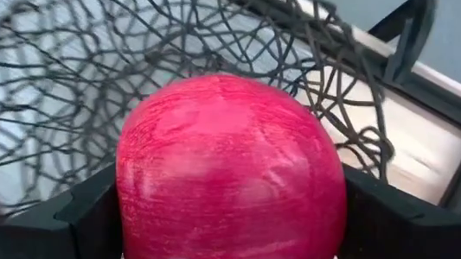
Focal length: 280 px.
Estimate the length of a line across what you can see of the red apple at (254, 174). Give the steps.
Actual size ≈ 6.2 cm
Endpoints: (117, 174), (342, 174)
Size in pixels = 342 − 117 = 225 px
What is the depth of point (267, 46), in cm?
30.4
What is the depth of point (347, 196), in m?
0.08
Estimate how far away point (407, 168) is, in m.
0.28
